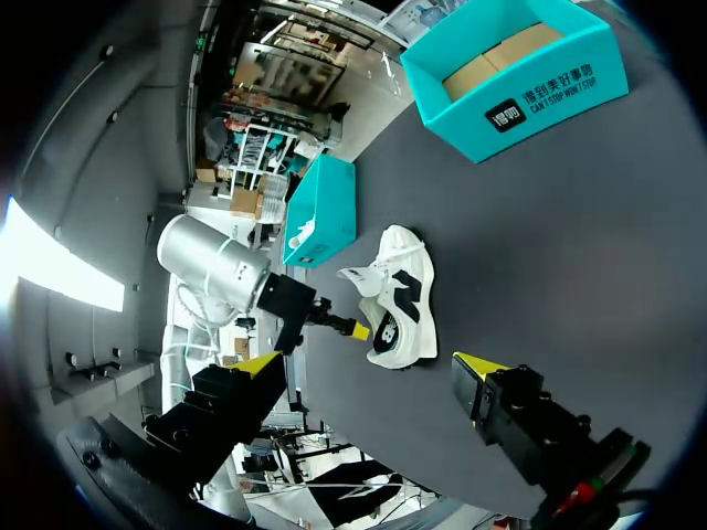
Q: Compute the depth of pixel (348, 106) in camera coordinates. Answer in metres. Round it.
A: 3.03 m
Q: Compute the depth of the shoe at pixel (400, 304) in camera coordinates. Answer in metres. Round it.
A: 0.40 m
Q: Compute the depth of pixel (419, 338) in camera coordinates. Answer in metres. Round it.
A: 0.40 m
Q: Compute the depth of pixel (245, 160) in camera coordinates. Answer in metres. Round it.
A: 3.26 m
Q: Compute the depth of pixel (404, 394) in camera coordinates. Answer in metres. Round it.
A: 0.46 m
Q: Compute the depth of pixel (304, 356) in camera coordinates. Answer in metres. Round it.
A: 1.01 m
